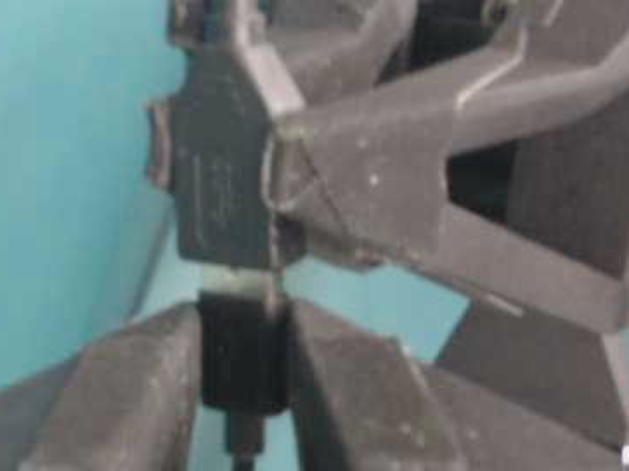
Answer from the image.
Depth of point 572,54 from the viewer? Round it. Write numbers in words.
Fourteen centimetres.
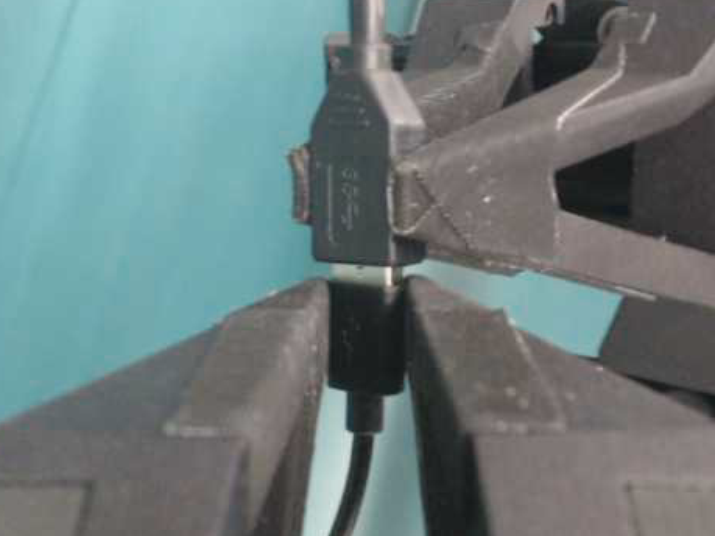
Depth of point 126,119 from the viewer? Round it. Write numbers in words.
Twenty-eight centimetres.
